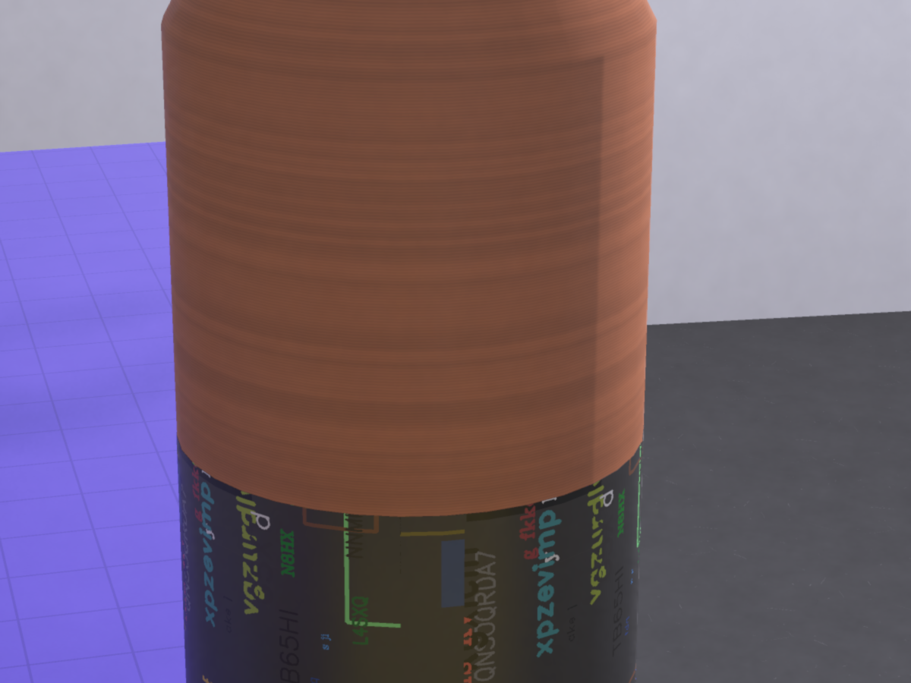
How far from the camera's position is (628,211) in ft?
1.33

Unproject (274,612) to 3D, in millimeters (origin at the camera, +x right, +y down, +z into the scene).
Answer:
(-32, 48, 414)

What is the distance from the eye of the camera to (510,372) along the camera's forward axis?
1.299 feet

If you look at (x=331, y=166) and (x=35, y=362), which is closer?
(x=331, y=166)

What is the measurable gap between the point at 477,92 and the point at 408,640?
9.8 cm

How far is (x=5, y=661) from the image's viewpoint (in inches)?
26.91

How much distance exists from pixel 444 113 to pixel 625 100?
0.04 meters

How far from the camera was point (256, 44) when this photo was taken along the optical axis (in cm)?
38.2

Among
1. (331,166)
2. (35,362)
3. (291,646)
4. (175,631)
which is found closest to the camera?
(331,166)

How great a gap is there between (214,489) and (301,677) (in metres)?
0.04

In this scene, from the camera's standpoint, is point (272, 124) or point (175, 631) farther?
point (175, 631)

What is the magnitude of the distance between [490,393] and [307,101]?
0.06m

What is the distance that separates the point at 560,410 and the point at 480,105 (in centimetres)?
5.8

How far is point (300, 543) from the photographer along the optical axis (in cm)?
40.7

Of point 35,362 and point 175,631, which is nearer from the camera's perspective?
point 175,631

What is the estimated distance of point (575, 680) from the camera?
0.42m

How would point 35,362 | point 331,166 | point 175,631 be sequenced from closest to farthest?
point 331,166 → point 175,631 → point 35,362

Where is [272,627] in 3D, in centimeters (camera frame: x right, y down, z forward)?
(-3.3, 5.1, 41.6)

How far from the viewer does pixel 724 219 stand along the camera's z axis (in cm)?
337.4

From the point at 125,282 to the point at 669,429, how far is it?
2050 mm

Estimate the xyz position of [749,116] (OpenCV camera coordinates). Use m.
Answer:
(0.419, -0.321, 3.328)

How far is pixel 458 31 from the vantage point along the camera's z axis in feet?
1.24

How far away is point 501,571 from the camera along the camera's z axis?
1.338 ft
